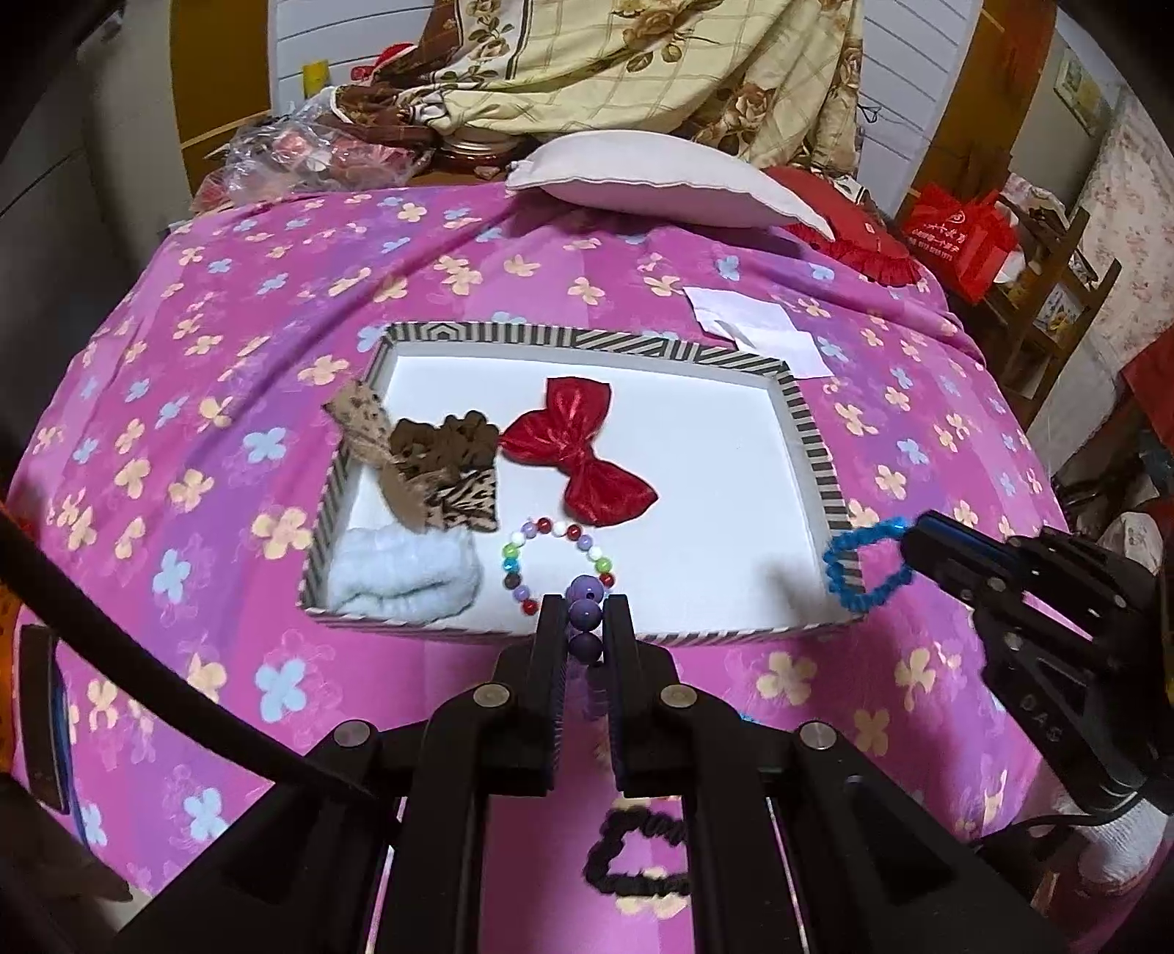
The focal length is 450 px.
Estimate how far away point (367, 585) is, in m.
0.205
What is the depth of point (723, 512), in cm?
30.3
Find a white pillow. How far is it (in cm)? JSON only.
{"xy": [660, 177], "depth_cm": 41.7}
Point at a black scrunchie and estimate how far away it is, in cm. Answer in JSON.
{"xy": [638, 858], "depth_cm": 18.2}
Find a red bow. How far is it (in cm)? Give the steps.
Pixel: (580, 448)
Opposite edges: (543, 408), (650, 505)
Size in the image = √((650 − 543)² + (505 − 408)²) = 144 px
Physical size ≈ 9.7 cm
Depth = focal length × physical size / size in the image = 450 × 9.7 / 144 = 30.3 cm
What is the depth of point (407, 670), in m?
0.222
